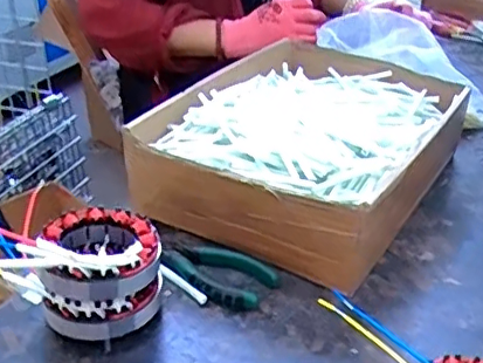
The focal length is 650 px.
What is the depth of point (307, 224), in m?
0.630
